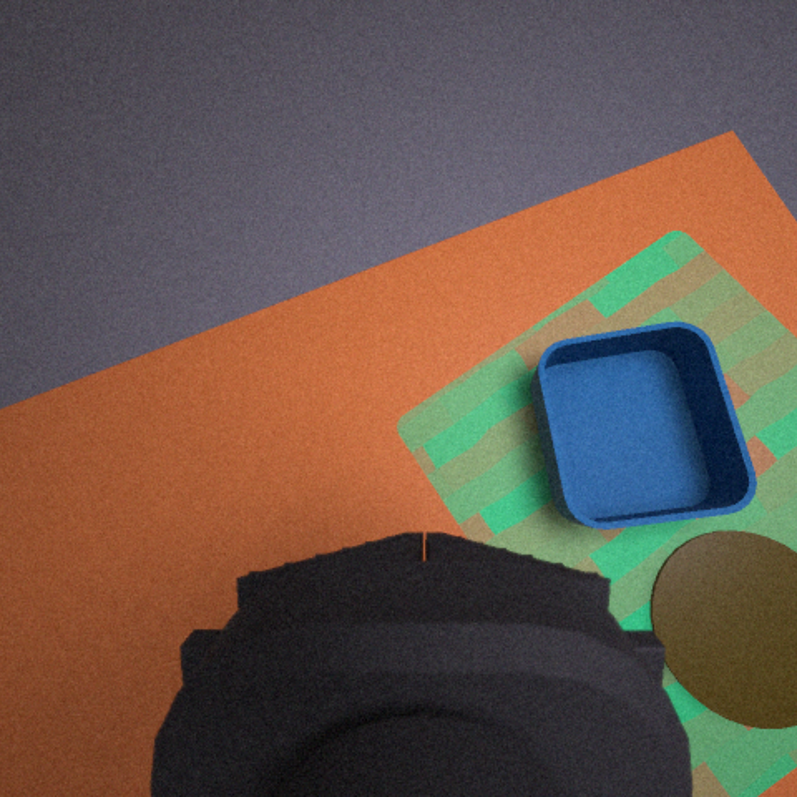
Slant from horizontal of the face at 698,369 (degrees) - 90°
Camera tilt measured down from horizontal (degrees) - 72°
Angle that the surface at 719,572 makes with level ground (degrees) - 0°
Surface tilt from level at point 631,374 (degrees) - 0°
